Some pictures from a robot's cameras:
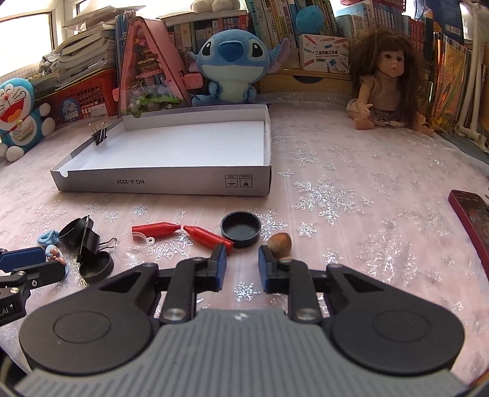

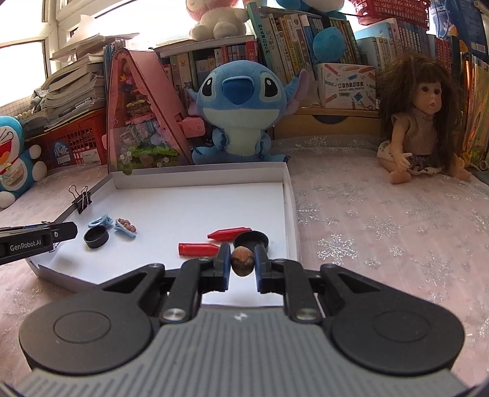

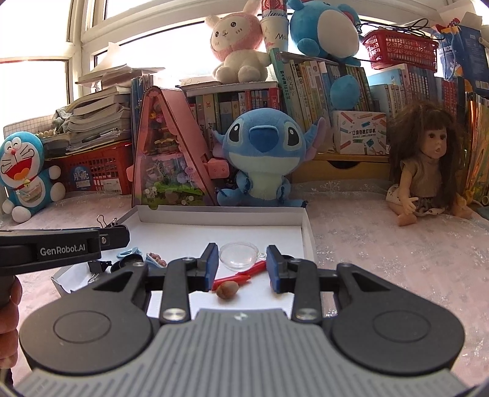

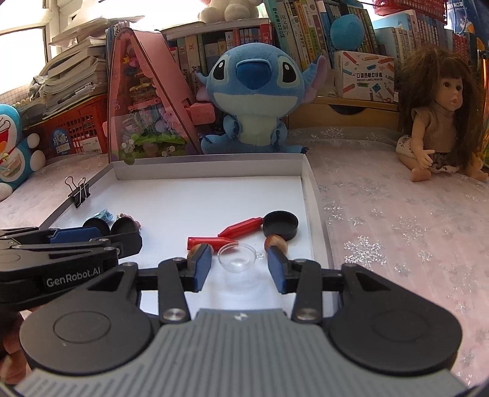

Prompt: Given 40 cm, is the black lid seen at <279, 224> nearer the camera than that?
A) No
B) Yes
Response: B)

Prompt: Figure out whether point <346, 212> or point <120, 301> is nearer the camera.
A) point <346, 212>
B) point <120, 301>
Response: B)

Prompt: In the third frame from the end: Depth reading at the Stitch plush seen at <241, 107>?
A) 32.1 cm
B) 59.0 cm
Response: A)

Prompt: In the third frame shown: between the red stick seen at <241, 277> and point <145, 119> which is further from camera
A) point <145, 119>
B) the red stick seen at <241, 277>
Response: A)

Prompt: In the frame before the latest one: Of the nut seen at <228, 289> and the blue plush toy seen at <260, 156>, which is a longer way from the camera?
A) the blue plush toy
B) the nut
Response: A)

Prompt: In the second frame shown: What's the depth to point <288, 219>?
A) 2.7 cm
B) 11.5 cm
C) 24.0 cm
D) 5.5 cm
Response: C)

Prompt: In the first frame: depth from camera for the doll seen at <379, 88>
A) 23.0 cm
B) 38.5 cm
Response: B)

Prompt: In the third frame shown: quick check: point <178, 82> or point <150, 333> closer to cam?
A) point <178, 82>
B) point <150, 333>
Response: B)

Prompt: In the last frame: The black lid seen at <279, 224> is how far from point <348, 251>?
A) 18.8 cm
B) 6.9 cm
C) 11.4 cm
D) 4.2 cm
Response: B)

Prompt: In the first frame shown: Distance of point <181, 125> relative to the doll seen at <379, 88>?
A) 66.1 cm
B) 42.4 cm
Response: B)

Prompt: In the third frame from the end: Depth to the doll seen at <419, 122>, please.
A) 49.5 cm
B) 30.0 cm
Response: B)

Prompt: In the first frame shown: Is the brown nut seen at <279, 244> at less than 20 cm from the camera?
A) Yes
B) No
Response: A)

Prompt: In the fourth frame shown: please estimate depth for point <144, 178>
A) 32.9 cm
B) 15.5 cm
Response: A)

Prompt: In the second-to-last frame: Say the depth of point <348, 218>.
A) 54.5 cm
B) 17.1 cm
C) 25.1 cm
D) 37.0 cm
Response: D)

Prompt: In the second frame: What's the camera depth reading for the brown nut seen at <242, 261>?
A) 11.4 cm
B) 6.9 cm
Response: A)

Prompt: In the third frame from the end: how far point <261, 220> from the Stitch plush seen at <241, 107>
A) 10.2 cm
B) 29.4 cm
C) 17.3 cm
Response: C)

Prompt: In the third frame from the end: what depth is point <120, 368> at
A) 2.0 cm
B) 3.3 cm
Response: B)

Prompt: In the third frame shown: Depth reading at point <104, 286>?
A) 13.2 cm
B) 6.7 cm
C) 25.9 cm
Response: B)

